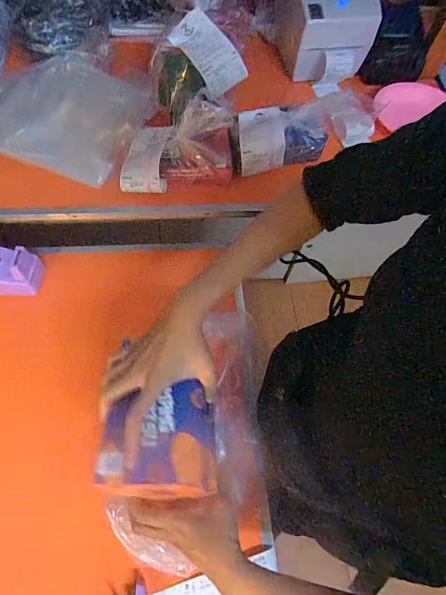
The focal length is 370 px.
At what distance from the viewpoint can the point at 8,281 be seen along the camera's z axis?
24.73 inches

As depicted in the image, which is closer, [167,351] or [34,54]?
[167,351]

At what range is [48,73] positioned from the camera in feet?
2.200

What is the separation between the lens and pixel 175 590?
0.514 m

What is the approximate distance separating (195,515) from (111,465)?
149mm

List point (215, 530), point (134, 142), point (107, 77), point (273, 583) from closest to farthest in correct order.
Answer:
point (273, 583), point (215, 530), point (134, 142), point (107, 77)

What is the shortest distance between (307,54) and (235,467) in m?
0.833

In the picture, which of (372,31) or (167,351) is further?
(372,31)

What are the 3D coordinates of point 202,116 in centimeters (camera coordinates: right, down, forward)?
(-3.5, -30.1, 58.8)

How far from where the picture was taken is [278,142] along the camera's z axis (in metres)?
0.662

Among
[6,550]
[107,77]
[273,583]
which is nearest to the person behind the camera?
[273,583]

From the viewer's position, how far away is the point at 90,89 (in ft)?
2.331

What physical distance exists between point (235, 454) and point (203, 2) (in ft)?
2.662

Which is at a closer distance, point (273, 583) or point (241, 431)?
point (273, 583)

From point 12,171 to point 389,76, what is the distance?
88.5 centimetres

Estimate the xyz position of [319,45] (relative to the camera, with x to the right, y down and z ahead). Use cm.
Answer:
(21.0, -55.1, 77.6)

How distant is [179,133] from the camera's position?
2.005 ft

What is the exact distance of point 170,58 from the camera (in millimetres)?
638

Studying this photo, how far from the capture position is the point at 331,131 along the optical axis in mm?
690

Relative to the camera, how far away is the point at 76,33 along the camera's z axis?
2.487 feet

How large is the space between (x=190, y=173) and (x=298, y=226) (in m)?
0.283

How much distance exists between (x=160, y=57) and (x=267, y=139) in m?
0.252

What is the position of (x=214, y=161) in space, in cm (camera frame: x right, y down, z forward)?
(-1.7, -24.4, 64.0)
